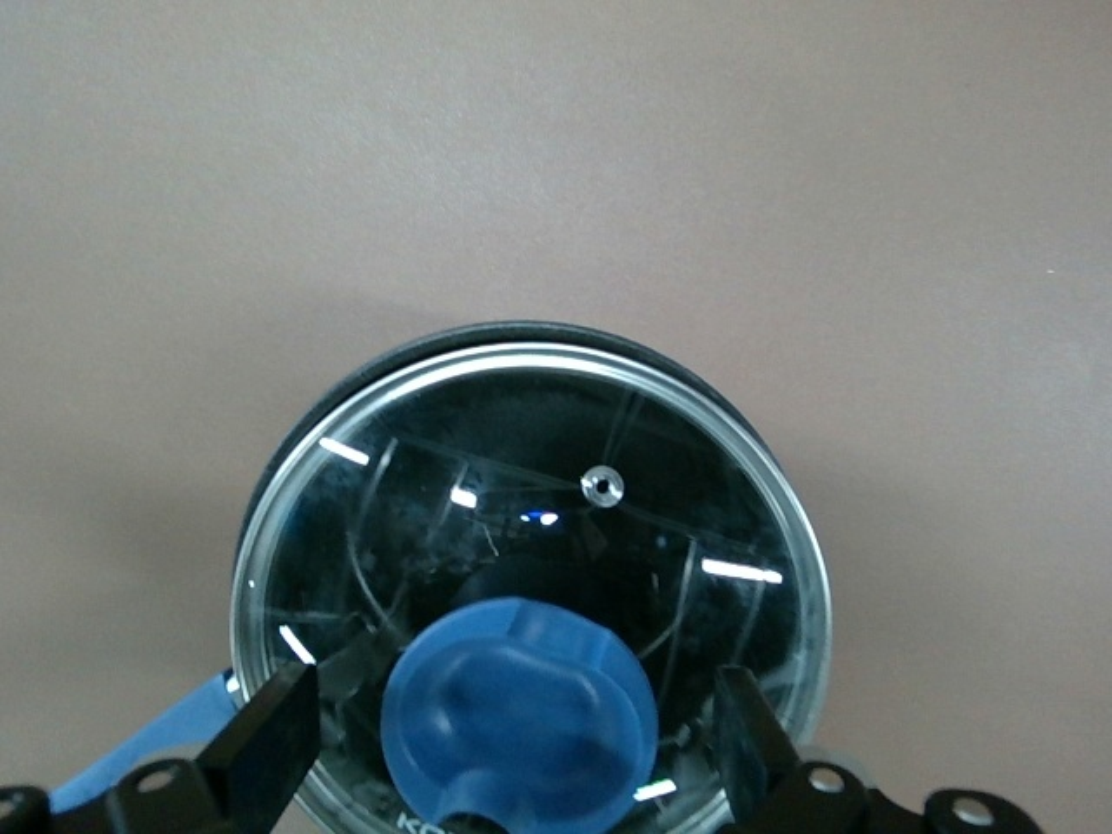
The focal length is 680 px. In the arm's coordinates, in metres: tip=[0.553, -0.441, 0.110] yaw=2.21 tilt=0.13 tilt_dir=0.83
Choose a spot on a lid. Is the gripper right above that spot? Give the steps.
Lid: at (549, 464)
Where the gripper would land: (519, 679)
Gap right in the picture ≈ 0.009 m
Gap up in the picture ≈ 0.047 m
Picture right, in the arm's axes = (cos(yaw), sin(yaw)) = (cos(2.21), sin(2.21)) = (-0.597, 0.803)
Picture up, in the arm's axes = (-sin(yaw), cos(yaw)) = (-0.803, -0.597)
Move = gap right * picture right + gap up * picture up = 0.009 * (-0.597, 0.803) + 0.047 * (-0.803, -0.597) = (-0.043, -0.021) m
Target = tip + move = (0.553, -0.441) + (-0.043, -0.021) = (0.510, -0.462) m
Length of the move = sqrt((-0.043)^2 + (-0.021)^2) = 0.048 m
Lined up (within 0.02 m)? 0.048 >= 0.02, so no
